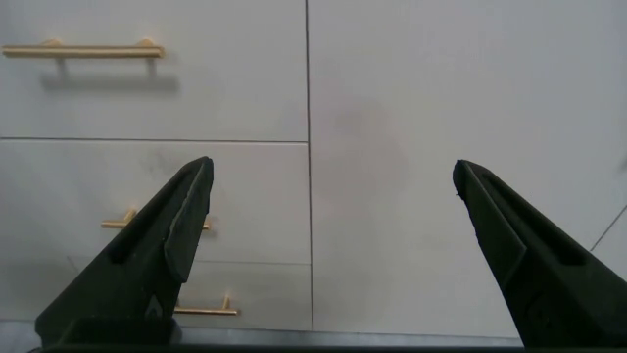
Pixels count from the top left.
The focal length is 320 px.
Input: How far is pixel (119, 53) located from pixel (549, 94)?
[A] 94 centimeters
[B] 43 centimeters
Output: [B]
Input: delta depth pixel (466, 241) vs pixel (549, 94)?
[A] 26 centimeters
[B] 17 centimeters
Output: [B]
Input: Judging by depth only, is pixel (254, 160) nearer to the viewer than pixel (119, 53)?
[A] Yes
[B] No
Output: [B]
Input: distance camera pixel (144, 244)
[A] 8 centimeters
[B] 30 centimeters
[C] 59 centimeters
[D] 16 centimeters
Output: [A]
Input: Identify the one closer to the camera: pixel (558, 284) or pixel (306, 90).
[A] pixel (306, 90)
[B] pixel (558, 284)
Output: [B]
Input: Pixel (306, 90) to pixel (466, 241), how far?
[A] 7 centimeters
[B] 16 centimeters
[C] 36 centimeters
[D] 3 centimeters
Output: [C]
